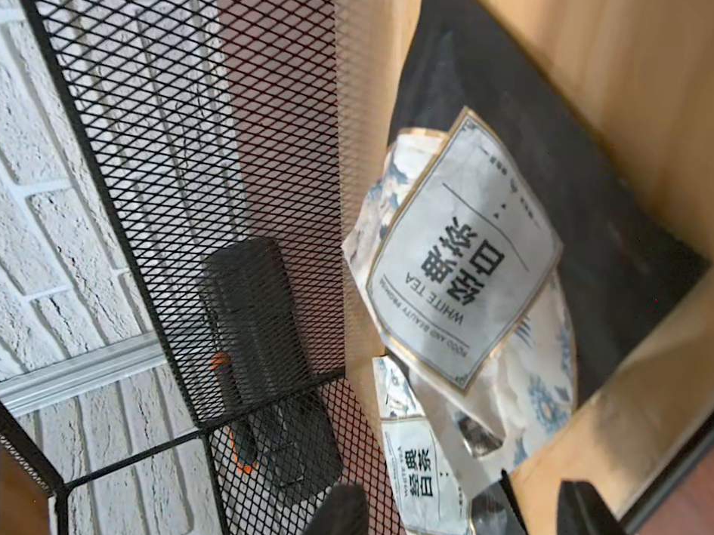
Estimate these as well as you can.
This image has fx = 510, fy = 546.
**Question:** How much extra depth does the point at column 161, row 458 have over the point at column 469, row 172 (centimetres)?
**Answer:** About 65.0 cm

**Question:** How far does the camera sit from the point at column 1, row 530 (centimetres)?
**Answer:** About 22.6 cm

**Question:** Give the depth of the point at column 48, row 373 relative to the camera. (in centimetres)
**Answer:** About 79.4 cm

